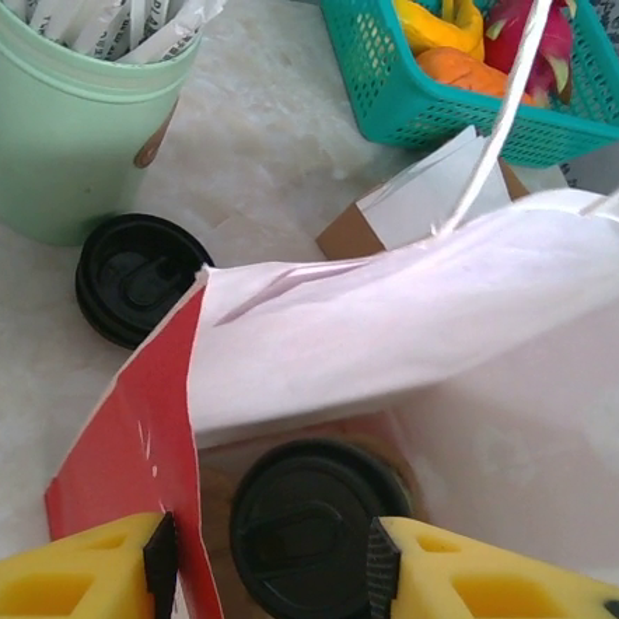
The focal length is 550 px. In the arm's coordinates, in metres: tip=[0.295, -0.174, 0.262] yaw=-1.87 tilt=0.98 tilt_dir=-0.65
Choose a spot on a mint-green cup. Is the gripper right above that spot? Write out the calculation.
Mint-green cup: pixel (69, 125)
Going straight down, the gripper lands at: (61, 579)
Gap right in the image ~ -0.046 m
Gap up in the image ~ 0.198 m
Image right, in the arm's axes = (cos(yaw), sin(yaw)) = (cos(-1.87), sin(-1.87)) = (-0.295, -0.956)
Image up, in the arm's axes = (-sin(yaw), cos(yaw)) = (0.956, -0.295)
Move = gap right * image right + gap up * image up = -0.046 * (-0.295, -0.956) + 0.198 * (0.956, -0.295) = (0.203, -0.014) m
New position = tip + move = (0.295, -0.174) + (0.203, -0.014) = (0.498, -0.188) m
Length of the move = sqrt(0.203**2 + (-0.014)**2) = 0.203 m
Lined up (within 0.02 m)? 0.203 >= 0.02, so no
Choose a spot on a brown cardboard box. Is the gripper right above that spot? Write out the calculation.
Brown cardboard box: pixel (349, 238)
Going straight down, the gripper lands at: (61, 579)
Gap right in the image ~ 0.169 m
Gap up in the image ~ 0.249 m
Image right, in the arm's axes = (cos(yaw), sin(yaw)) = (cos(-1.87), sin(-1.87)) = (-0.295, -0.956)
Image up, in the arm's axes = (-sin(yaw), cos(yaw)) = (0.956, -0.295)
Move = gap right * image right + gap up * image up = 0.169 * (-0.295, -0.956) + 0.249 * (0.956, -0.295) = (0.188, -0.235) m
New position = tip + move = (0.295, -0.174) + (0.188, -0.235) = (0.483, -0.409) m
Length of the move = sqrt(0.188**2 + (-0.235)**2) = 0.301 m
Lined up (within 0.02 m)? 0.301 >= 0.02, so no
